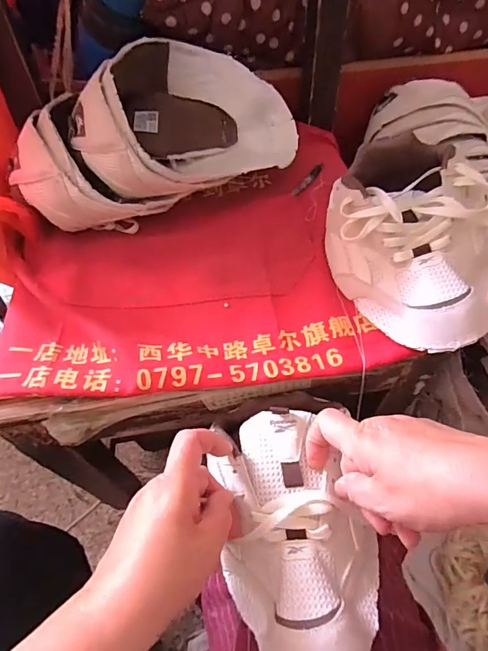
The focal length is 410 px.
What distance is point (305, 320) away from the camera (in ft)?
1.319

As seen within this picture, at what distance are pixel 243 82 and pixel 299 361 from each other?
0.320m

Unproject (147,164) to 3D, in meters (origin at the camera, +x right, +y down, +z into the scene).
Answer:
(-0.092, -0.152, 0.389)

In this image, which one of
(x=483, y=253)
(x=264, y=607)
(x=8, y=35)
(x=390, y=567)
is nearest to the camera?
(x=264, y=607)

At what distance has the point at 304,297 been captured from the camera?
41.9 centimetres

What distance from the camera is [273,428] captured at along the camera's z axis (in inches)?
13.73

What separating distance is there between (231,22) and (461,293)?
0.390 meters

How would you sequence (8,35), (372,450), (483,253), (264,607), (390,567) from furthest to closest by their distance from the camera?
(8,35) → (483,253) → (390,567) → (264,607) → (372,450)

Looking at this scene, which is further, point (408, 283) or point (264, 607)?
point (408, 283)

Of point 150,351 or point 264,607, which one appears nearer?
point 264,607

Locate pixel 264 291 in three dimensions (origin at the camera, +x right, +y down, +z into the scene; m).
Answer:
(0.021, -0.035, 0.422)

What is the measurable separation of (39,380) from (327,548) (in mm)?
278

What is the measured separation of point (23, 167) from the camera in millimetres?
421

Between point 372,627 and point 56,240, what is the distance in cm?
47.3

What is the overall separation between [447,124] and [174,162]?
1.062 ft

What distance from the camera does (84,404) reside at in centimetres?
36.5

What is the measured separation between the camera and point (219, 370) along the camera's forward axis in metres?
0.365

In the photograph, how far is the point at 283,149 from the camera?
1.568 feet

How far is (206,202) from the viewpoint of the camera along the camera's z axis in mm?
499

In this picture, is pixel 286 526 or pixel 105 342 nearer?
pixel 286 526

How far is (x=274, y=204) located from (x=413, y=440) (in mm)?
326

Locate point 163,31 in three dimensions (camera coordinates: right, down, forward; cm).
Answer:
(-8.7, -31.9, 44.6)

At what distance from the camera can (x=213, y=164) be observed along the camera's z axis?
18.45 inches
